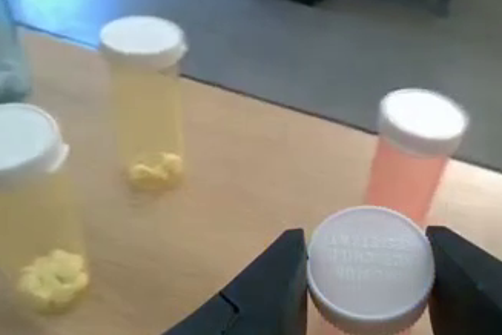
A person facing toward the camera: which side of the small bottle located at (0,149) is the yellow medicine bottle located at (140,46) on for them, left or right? left
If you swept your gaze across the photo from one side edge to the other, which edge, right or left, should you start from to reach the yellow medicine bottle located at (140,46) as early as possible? left
